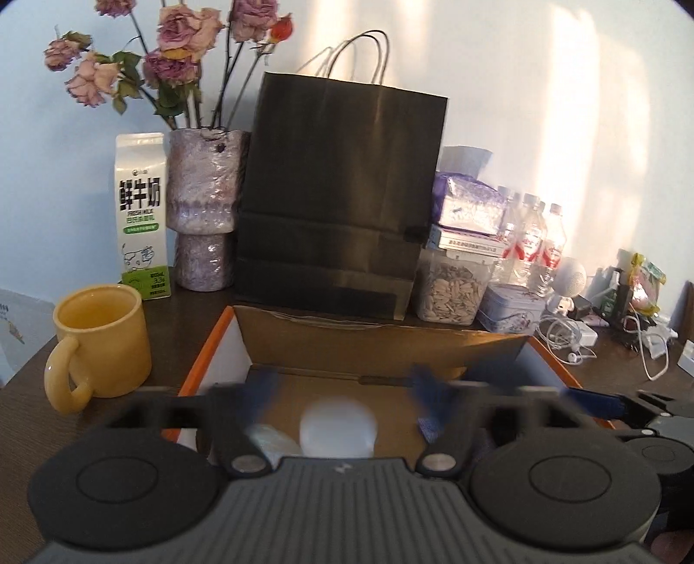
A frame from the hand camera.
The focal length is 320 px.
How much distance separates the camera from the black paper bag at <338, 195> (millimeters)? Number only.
419
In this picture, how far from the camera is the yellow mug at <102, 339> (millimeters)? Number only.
211
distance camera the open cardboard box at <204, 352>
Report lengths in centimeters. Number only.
22.0
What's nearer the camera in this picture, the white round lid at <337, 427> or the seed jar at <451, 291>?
white round lid
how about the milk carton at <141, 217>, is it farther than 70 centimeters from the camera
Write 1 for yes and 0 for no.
0
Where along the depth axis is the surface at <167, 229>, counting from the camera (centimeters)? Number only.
44.4
